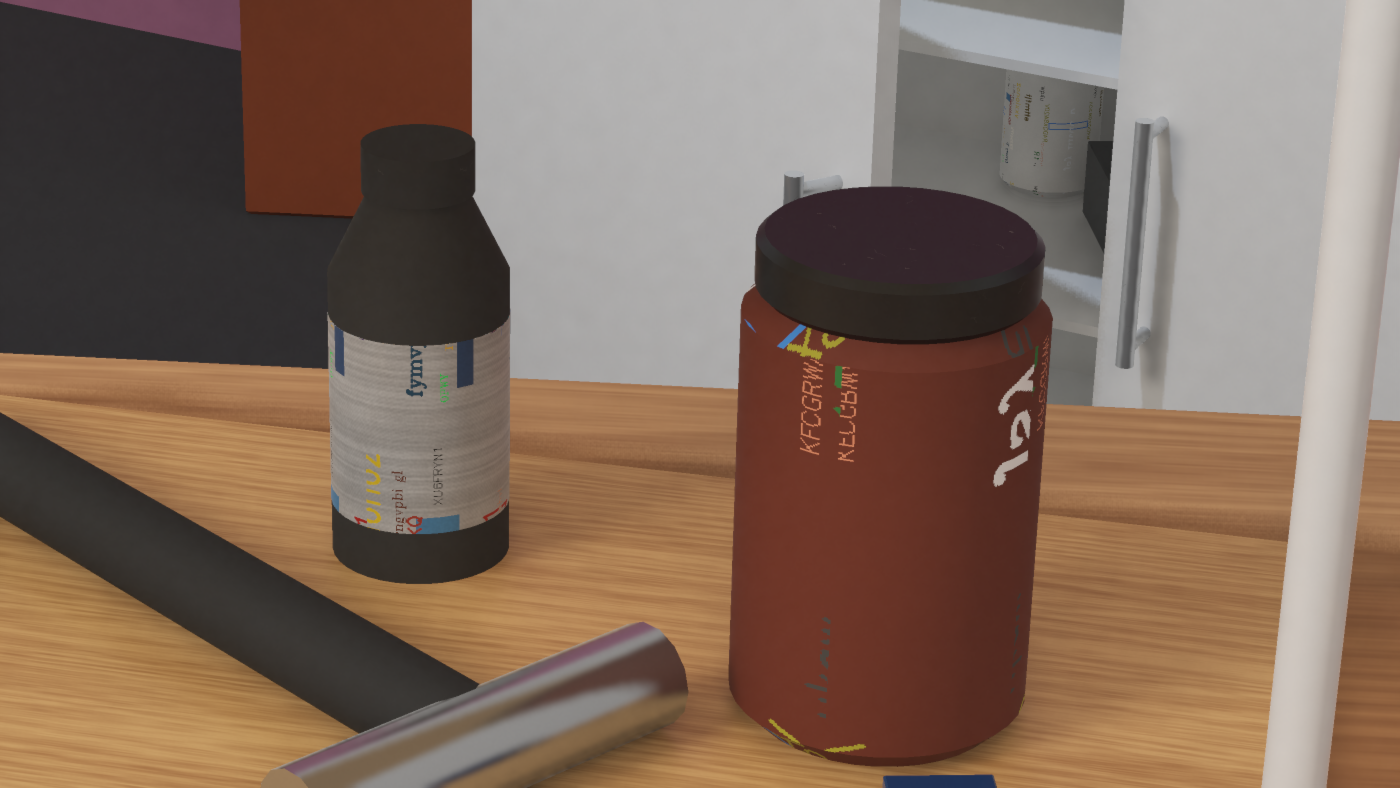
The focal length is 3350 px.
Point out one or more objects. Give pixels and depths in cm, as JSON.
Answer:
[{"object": "jar", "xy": [888, 473], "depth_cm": 77.9}]

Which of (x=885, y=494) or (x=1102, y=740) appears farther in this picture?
(x=1102, y=740)

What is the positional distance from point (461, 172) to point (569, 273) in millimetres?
1230

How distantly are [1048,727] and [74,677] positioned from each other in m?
0.246

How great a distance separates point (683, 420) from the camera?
102.9 centimetres

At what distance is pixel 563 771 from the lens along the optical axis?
81.1 cm

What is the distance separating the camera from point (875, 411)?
77.3 centimetres

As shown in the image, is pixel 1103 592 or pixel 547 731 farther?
pixel 1103 592

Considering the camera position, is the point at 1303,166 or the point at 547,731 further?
the point at 1303,166

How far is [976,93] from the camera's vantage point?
231.3 cm

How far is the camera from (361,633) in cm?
81.9

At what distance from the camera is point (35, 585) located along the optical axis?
0.894m

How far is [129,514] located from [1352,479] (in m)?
0.388

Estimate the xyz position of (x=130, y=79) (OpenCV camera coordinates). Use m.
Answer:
(-0.577, -0.319, 3.397)

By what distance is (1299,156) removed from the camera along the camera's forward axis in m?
1.899

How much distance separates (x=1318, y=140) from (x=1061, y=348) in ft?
1.585

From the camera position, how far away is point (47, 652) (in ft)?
2.820

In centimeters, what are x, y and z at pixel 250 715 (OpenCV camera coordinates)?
(-11.2, 8.0, 83.2)
